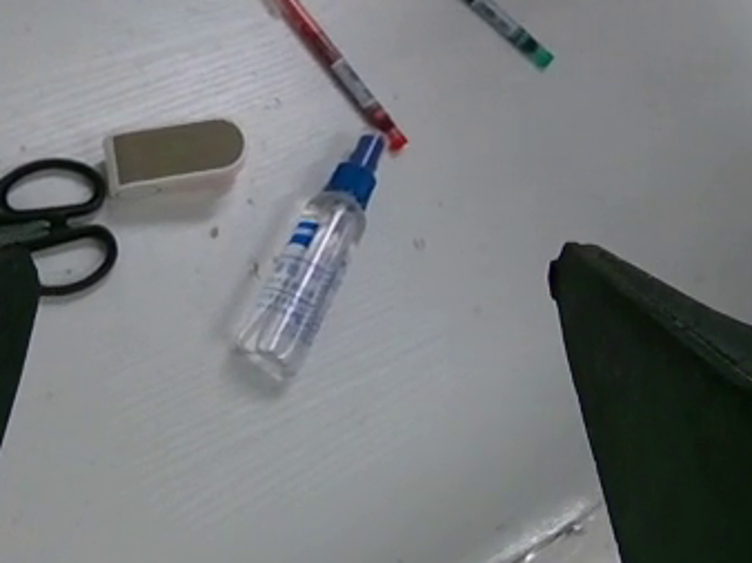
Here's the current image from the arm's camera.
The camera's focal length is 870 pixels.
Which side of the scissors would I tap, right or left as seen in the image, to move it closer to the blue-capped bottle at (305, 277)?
Left
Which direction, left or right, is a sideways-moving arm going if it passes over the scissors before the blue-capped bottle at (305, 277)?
Right
